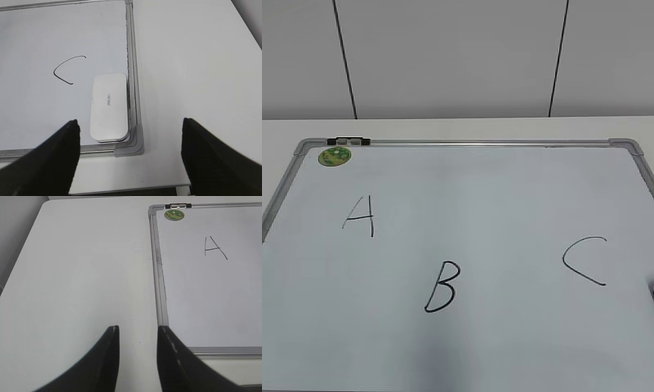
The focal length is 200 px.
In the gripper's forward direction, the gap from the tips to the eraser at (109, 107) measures 19 cm.
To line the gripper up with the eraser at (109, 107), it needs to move 3 cm left.
